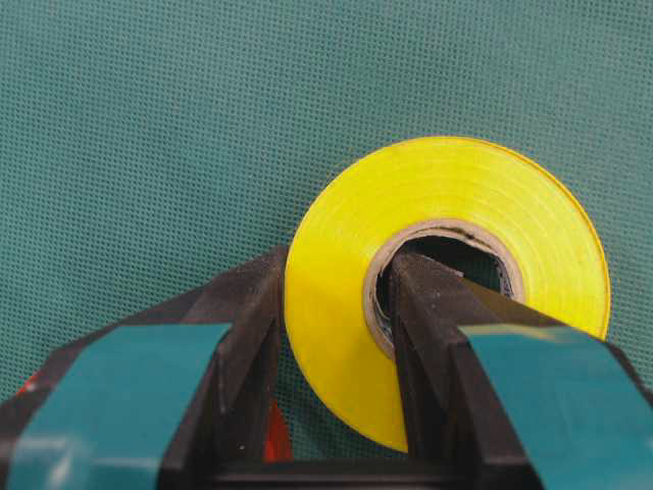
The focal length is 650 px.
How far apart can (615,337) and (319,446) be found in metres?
0.079

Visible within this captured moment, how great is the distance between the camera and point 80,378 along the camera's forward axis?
90mm

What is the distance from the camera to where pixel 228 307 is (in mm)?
114

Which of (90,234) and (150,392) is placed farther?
(90,234)

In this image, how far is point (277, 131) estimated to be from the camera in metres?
0.164

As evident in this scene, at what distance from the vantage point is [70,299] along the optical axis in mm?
173

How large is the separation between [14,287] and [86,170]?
0.123ft

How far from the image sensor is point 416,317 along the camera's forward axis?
110mm

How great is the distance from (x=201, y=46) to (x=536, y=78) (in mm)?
84

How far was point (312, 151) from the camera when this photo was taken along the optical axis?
164 millimetres

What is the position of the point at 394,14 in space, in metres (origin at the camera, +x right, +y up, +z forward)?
(0.020, 0.056, 0.161)

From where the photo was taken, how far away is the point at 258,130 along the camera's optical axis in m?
0.165

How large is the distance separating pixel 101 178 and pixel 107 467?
0.357 ft

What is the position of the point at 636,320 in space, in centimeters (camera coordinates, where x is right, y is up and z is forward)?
(7.9, -1.9, 15.9)

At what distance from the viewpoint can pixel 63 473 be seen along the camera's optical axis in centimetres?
7.3

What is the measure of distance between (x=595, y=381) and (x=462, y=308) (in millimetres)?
32

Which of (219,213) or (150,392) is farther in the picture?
(219,213)

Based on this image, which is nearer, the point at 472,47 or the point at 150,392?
the point at 150,392

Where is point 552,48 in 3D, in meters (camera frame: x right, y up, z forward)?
(0.058, 0.047, 0.157)

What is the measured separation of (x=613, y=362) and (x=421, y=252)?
7.0 cm

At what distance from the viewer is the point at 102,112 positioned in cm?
16.8
